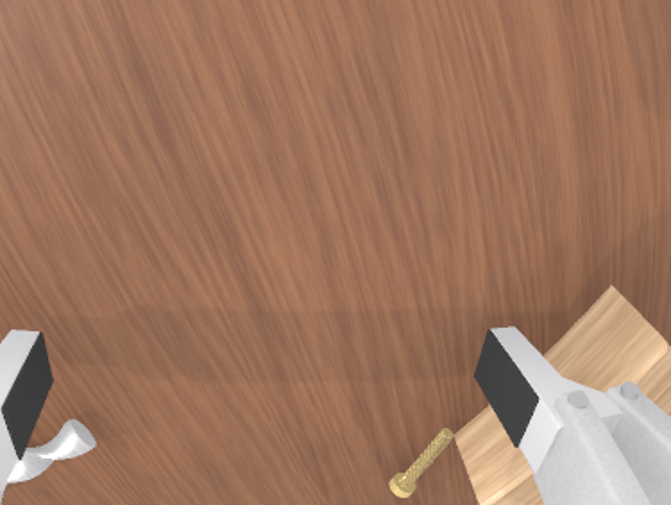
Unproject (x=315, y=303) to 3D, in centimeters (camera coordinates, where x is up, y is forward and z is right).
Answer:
(-1.1, 11.1, -0.4)

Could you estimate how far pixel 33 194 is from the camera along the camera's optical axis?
0.297 ft

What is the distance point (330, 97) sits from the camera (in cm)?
9.1

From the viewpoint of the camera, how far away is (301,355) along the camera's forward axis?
118 millimetres

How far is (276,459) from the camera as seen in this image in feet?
0.441

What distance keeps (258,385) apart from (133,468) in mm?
50

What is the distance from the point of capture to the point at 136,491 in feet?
0.447

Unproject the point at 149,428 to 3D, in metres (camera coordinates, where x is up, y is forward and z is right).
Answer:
(-0.047, 0.124, -0.047)

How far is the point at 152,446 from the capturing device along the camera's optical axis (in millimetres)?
127

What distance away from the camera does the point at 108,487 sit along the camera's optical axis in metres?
0.135

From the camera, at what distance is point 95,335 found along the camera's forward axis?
108 mm
